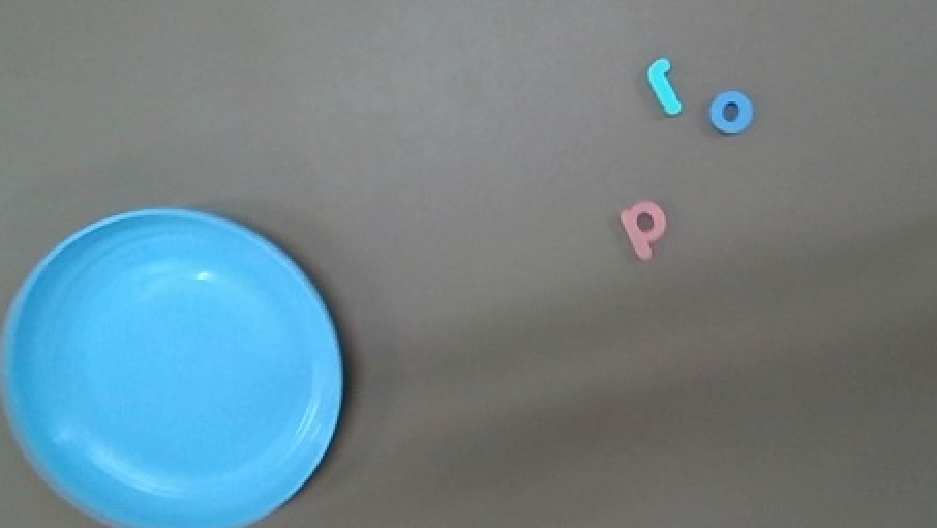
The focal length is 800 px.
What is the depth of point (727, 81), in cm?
48.0
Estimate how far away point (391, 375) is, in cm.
49.9
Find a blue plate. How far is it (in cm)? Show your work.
Location: (172, 382)
Opposite edges: (1, 373), (342, 373)
Apparent span = 342 - 1 = 341 px
True span ~ 19.8 cm
Depth = focal length * true span / apparent span = 800 * 19.8 / 341 = 46.5 cm
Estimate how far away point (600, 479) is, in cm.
51.3
